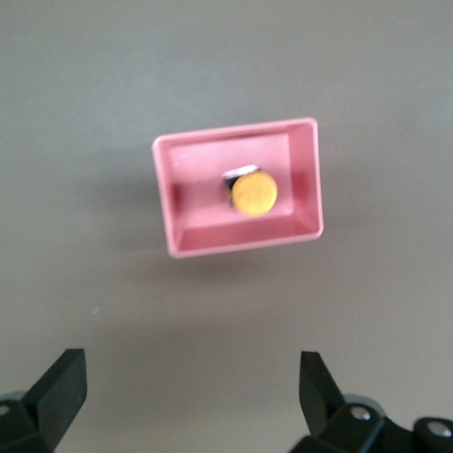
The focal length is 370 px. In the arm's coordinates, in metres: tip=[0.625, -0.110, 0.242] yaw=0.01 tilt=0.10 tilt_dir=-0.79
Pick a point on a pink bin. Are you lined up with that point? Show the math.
Pink bin: pixel (204, 226)
Going straight down, the gripper lands at: (192, 254)
Gap right in the picture ≈ 0.013 m
Gap up in the picture ≈ 0.016 m
Picture right, in the arm's axes = (cos(yaw), sin(yaw)) = (cos(0.01), sin(0.01)) = (1.000, 0.010)
Picture up, in the arm's axes = (-sin(yaw), cos(yaw)) = (-0.010, 1.000)
Move = gap right · picture right + gap up · picture up = 0.013 · (1.000, 0.010) + 0.016 · (-0.010, 1.000) = (0.013, 0.016) m
New position = tip + move = (0.625, -0.110) + (0.013, 0.016) = (0.638, -0.094) m
Length of the move = √(0.013² + 0.016²) = 0.021 m
Lined up (within 0.02 m)? 0.021 ≥ 0.02, so no
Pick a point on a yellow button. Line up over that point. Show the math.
Yellow button: pixel (254, 189)
Going straight down, the gripper lands at: (192, 254)
Gap right in the picture ≈ 0.055 m
Gap up in the picture ≈ 0.061 m
Picture right, in the arm's axes = (cos(yaw), sin(yaw)) = (cos(0.01), sin(0.01)) = (1.000, 0.010)
Picture up, in the arm's axes = (-sin(yaw), cos(yaw)) = (-0.010, 1.000)
Move = gap right · picture right + gap up · picture up = 0.055 · (1.000, 0.010) + 0.061 · (-0.010, 1.000) = (0.054, 0.062) m
New position = tip + move = (0.625, -0.110) + (0.054, 0.062) = (0.679, -0.048) m
Length of the move = √(0.054² + 0.062²) = 0.082 m
Lined up already (within 0.02 m)? 0.082 ≥ 0.02, so no
